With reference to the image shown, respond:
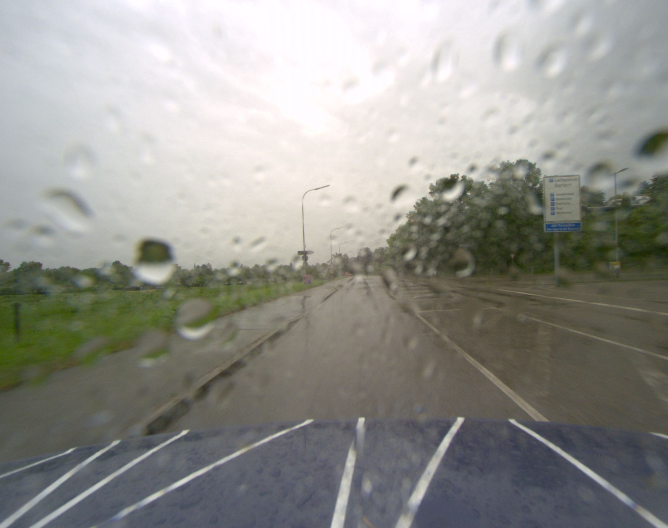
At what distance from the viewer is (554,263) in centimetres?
3594

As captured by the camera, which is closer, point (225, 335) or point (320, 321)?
point (225, 335)

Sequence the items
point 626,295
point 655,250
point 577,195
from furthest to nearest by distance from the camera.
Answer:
point 655,250, point 577,195, point 626,295

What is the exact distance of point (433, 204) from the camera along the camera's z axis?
147ft

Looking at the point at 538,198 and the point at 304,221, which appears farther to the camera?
the point at 538,198

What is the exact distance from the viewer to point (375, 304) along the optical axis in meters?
13.4

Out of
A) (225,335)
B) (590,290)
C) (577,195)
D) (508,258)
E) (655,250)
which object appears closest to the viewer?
(225,335)

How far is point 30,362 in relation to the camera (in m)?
4.92

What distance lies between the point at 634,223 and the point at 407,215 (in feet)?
113

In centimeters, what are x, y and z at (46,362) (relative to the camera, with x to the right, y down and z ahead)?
(-466, 162, 528)

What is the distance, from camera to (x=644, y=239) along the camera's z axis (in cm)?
2995

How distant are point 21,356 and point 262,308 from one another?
25.8ft

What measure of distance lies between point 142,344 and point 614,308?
43.5 ft

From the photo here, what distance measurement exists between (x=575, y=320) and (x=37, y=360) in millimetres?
11729

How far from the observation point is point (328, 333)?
7739 mm

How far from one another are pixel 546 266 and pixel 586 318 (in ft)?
118

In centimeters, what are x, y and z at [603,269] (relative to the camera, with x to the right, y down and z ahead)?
(3241, 68, 3209)

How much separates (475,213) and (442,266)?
19.2 metres

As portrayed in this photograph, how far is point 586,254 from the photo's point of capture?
111 feet

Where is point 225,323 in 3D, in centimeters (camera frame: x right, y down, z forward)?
(-327, 185, 939)

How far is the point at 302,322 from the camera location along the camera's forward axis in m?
9.85

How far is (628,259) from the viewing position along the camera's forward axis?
102 ft
